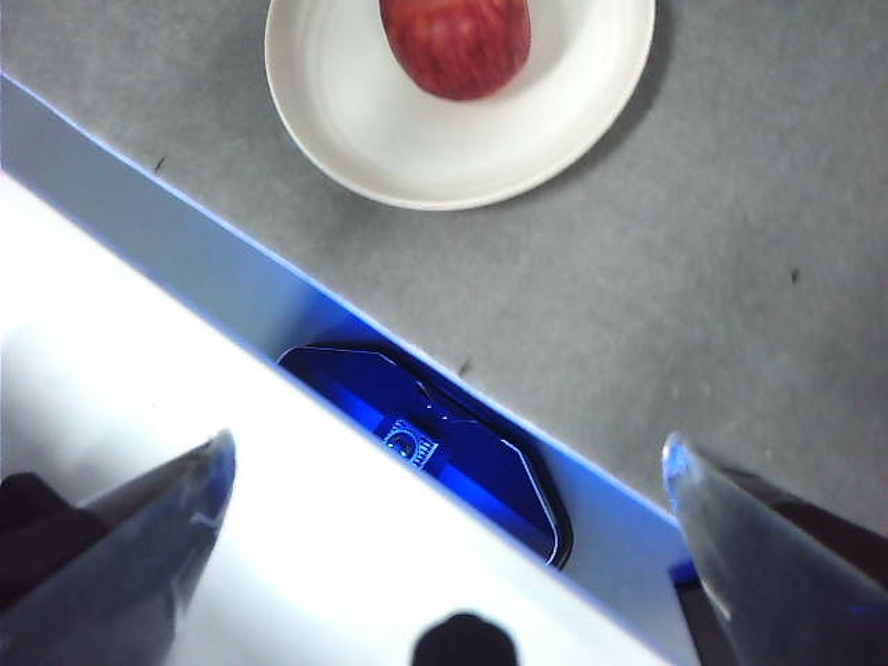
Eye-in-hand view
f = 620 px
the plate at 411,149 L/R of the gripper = left
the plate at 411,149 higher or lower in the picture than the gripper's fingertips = higher
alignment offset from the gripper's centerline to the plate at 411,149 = left 0.9in / up 1.6in
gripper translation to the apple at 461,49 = right 0.1in / up 3.5in / forward 7.8in
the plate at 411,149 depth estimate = 13.5in
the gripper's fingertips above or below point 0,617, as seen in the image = above
